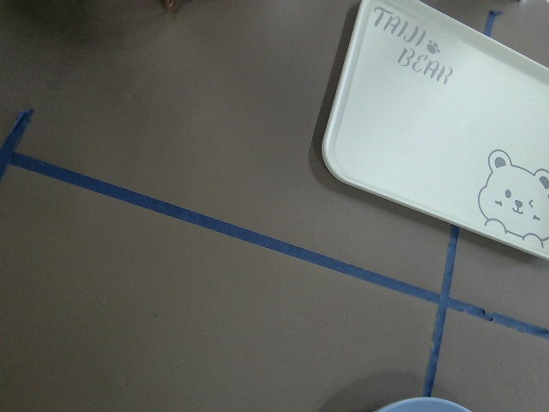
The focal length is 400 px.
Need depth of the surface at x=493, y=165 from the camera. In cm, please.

around 42.8 centimetres

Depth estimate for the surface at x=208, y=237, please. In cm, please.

around 33.4 centimetres

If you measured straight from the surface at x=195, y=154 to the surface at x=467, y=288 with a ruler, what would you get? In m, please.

around 0.292 metres

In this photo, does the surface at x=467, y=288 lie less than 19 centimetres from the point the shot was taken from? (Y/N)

N

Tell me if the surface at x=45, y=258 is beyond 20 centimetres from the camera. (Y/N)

Y

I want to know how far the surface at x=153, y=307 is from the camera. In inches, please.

around 12.3 inches

